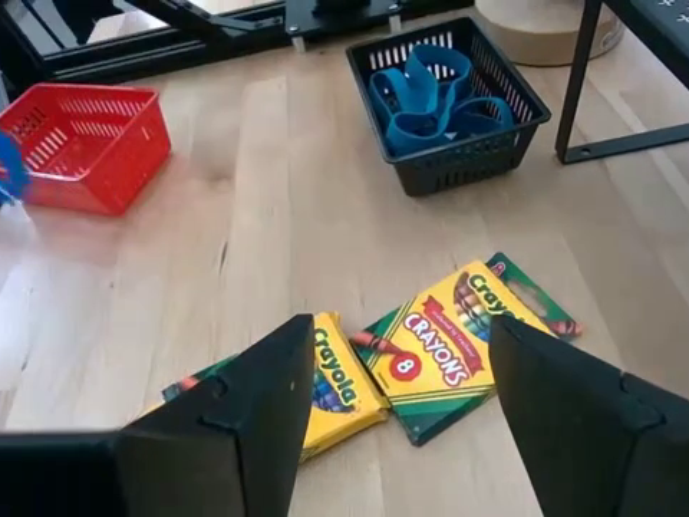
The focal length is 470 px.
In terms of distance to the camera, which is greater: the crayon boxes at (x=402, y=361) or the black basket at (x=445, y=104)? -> The black basket
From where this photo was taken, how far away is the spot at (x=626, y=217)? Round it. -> Around 30 cm
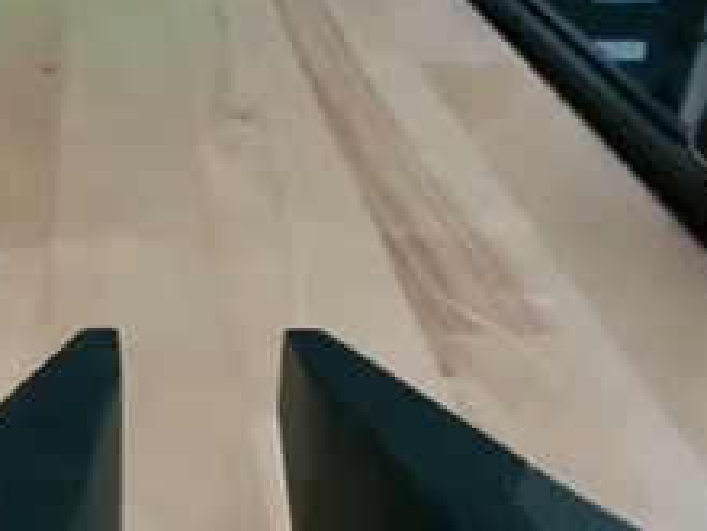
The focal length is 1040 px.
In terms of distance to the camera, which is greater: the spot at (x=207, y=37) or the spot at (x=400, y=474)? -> The spot at (x=207, y=37)
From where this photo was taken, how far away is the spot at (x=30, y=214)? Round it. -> Around 30 cm
